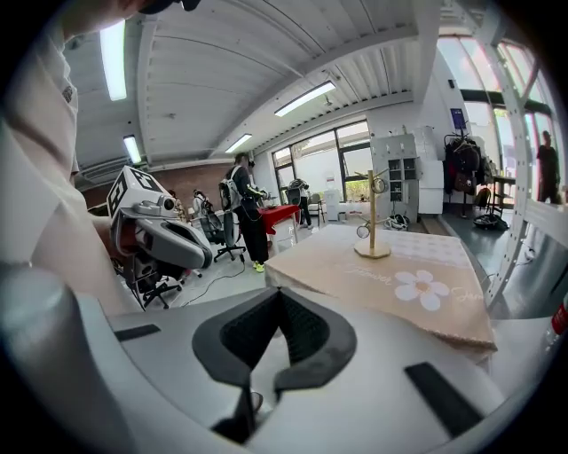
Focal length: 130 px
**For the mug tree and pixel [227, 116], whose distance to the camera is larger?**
Pixel [227, 116]

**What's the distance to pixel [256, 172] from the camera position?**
Roughly 5.59 m

